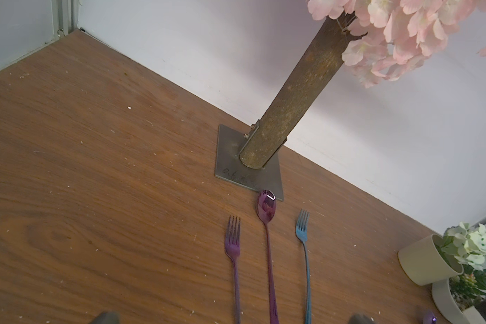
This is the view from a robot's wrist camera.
- Please say if the fork located at (301, 224) is on the left or right of the tool.
= right
- From the tips of the fingers, how far is it to the spoon located at (266, 205) in millimetres? Number only.
= 342
- how far forward must the claw go to be level with the fork located at (301, 224)
In millimetres, please. Number only.
= 325
